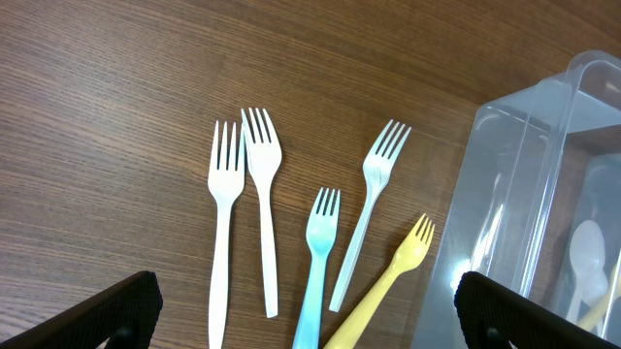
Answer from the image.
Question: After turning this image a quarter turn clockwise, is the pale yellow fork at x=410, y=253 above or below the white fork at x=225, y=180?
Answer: below

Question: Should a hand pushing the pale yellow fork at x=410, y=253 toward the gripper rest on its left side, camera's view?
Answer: no

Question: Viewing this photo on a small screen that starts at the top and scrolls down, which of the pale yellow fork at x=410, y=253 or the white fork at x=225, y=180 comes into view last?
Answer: the pale yellow fork

